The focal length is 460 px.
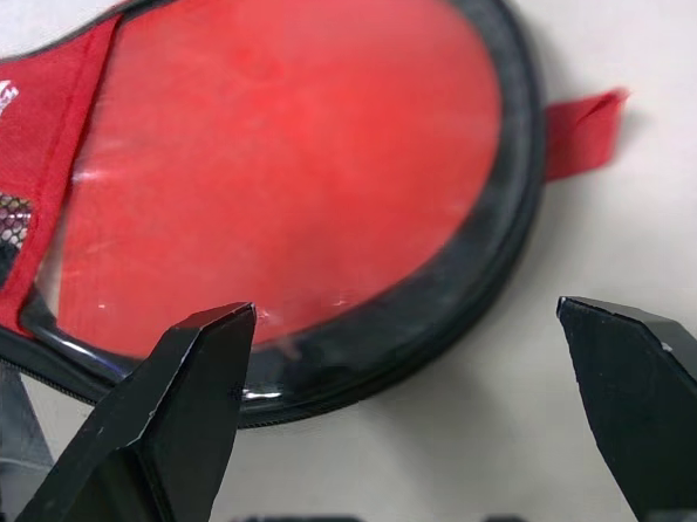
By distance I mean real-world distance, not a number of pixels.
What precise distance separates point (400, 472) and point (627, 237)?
0.08 meters

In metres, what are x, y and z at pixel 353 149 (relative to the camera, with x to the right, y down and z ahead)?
(0.001, -0.033, 0.136)

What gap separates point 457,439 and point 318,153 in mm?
88

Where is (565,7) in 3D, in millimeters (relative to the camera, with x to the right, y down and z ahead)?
(65, -77, 139)

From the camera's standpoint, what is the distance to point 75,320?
0.484 feet

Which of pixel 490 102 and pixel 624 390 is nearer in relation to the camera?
pixel 624 390

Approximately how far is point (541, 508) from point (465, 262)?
5.7 cm

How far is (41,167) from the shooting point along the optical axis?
0.17m

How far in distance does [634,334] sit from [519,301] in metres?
0.04

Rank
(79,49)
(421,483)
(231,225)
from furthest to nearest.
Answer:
1. (79,49)
2. (231,225)
3. (421,483)

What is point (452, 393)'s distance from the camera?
0.11 m

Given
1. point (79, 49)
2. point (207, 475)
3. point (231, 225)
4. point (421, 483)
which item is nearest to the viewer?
point (207, 475)

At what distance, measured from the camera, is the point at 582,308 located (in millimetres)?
92

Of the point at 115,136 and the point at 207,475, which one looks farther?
the point at 115,136

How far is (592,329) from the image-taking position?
0.09 m

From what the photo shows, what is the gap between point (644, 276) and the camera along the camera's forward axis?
10.9 centimetres

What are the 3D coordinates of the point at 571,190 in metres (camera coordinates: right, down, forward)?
(0.058, -0.018, 0.120)

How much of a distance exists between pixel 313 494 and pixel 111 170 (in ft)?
0.42

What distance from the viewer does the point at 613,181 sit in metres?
0.12

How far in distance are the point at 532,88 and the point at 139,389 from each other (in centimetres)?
12.0

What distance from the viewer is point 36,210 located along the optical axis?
16.5 cm

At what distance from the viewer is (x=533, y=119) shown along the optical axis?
0.12 m

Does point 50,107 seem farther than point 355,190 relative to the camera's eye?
Yes
